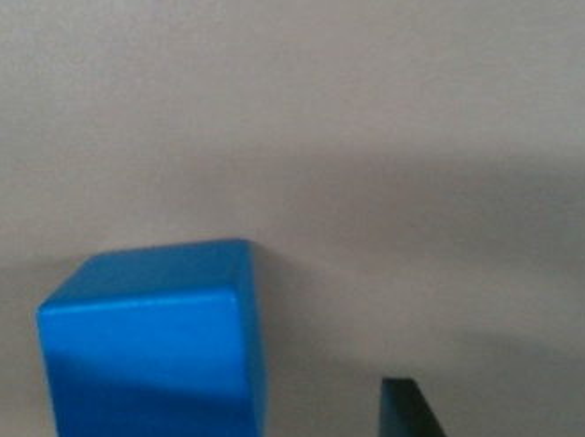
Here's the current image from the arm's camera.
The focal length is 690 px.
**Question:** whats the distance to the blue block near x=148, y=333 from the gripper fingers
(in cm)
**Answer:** 1.7 cm, roughly.

